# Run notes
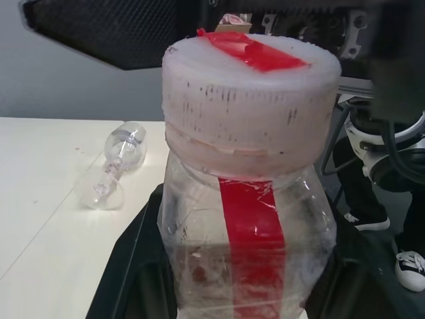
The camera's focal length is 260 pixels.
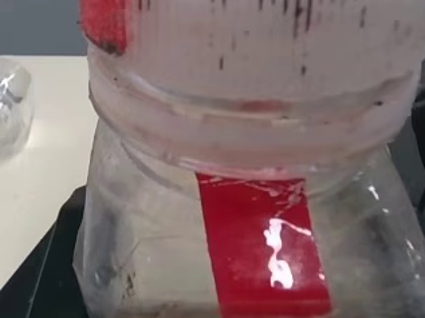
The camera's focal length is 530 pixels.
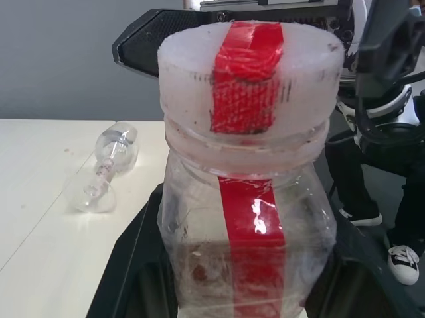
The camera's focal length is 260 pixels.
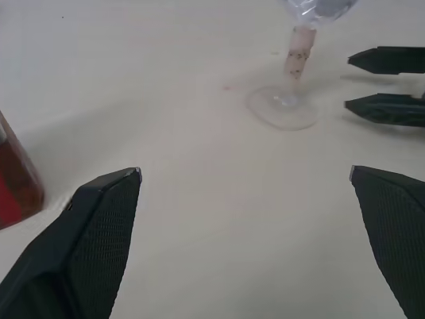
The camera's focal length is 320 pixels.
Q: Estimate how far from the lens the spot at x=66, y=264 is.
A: 2.3 inches or so.
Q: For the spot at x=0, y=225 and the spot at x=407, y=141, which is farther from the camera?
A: Looks like the spot at x=407, y=141.
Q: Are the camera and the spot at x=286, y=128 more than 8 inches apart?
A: Yes.
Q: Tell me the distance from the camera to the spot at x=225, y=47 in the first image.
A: Its depth is about 2.5 inches.
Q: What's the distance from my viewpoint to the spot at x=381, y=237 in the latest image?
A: Depth: 3.3 inches.
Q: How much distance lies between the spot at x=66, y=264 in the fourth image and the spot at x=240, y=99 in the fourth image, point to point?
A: Somewhere around 10.1 inches.
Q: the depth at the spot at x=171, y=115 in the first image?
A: Close to 2.4 inches.
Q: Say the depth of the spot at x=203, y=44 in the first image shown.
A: Approximately 2.6 inches.
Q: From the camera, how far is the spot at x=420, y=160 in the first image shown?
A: About 9.2 inches.
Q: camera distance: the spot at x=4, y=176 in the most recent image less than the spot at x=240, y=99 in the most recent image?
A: Yes.
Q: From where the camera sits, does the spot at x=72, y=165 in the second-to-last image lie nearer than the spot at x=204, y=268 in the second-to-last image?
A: No.
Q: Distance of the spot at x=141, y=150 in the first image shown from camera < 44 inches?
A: Yes.
